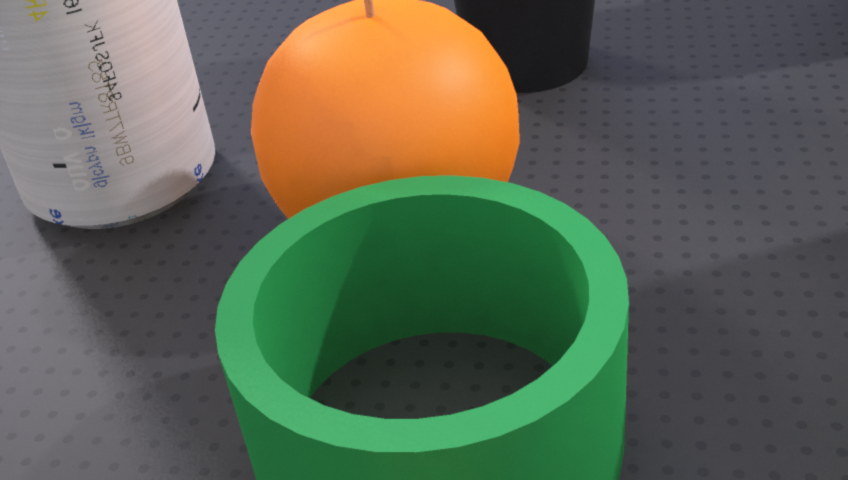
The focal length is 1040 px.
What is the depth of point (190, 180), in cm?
35.3
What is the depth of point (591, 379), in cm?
21.0
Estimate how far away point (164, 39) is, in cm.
32.7
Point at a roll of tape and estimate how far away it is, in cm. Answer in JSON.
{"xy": [422, 284], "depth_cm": 28.4}
